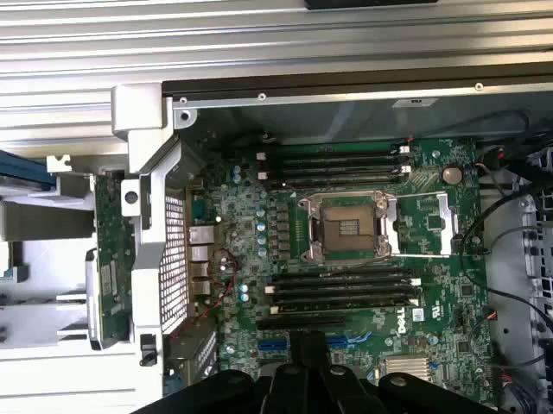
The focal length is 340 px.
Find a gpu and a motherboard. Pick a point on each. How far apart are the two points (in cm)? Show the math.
Gpu: at (110, 259), depth ≈ 31.2 cm
Motherboard: at (346, 224), depth ≈ 35.7 cm
Offset across the image ≈ 22.9 cm
Depth offset = 35.7 - 31.2 = 4.5 cm
Total distance = √(offset across the image² + depth offset²) = √(22.9² + 4.5²) = 23.3 cm
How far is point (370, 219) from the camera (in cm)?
35.7
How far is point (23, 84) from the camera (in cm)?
39.1
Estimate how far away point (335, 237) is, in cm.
35.7
